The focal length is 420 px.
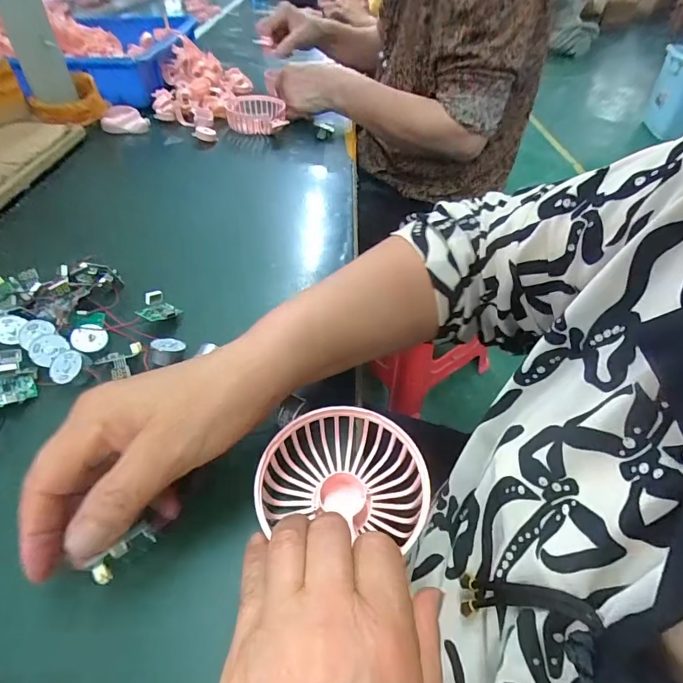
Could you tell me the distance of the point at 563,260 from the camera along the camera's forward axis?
248 millimetres

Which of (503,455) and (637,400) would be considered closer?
(637,400)

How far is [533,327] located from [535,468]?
0.12m

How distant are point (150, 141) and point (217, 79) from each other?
19.0cm

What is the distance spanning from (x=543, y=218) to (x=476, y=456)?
0.17 metres

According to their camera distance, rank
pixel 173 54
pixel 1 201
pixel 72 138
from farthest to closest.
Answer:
pixel 173 54
pixel 72 138
pixel 1 201

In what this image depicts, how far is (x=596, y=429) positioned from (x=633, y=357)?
0.04 metres

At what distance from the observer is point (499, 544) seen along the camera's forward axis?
0.24 m

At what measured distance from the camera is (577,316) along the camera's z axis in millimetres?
231

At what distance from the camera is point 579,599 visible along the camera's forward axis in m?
0.19

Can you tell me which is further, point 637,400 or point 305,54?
point 305,54

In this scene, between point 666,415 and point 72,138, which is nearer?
point 666,415

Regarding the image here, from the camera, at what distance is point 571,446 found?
0.21 m

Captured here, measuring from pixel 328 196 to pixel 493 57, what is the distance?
11.11 inches

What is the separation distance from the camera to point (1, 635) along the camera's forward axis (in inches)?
7.77

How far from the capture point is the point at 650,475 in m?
0.18

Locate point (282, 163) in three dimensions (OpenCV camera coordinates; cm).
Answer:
(-8.3, -25.1, 58.8)

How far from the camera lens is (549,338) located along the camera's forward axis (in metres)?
0.25

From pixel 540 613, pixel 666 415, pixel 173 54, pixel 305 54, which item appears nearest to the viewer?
pixel 666 415

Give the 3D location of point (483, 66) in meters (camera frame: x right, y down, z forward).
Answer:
(0.185, -0.357, 0.541)

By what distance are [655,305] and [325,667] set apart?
0.683ft

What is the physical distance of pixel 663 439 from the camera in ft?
0.59

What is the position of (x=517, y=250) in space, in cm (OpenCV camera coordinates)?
(11.7, -6.0, 27.6)
